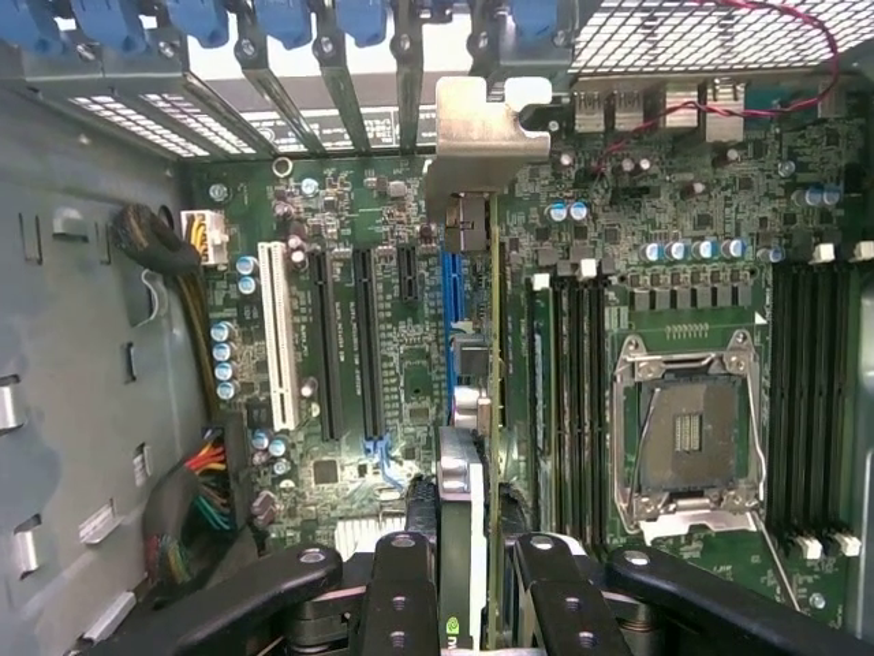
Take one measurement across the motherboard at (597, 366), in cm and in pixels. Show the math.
Actual size ≈ 31.5 cm
Opposite edges: (216, 377), (852, 359)
Size in the image = √((852 − 216)² + (377 − 359)²) = 636 px
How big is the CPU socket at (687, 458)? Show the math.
Actual size ≈ 8.8 cm
Opposite edges: (684, 352), (690, 527)
Size in the image = √((690 − 684)² + (527 − 352)²) = 175 px
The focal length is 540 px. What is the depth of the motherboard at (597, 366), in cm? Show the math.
Depth = focal length × actual size ÷ size in the image = 540 × 31.5 ÷ 636 = 26.7 cm
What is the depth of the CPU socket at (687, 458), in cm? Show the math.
Depth = focal length × actual size ÷ size in the image = 540 × 8.8 ÷ 175 = 27.2 cm
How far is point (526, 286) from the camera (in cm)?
25.8
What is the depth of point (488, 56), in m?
0.143
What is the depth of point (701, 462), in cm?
27.2
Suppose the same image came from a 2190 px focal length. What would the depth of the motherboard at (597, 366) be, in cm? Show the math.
Depth = focal length × actual size ÷ size in the image = 2190 × 31.5 ÷ 636 = 108.5 cm
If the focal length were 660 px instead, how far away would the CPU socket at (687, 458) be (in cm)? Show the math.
Depth = focal length × actual size ÷ size in the image = 660 × 8.8 ÷ 175 = 33.2 cm
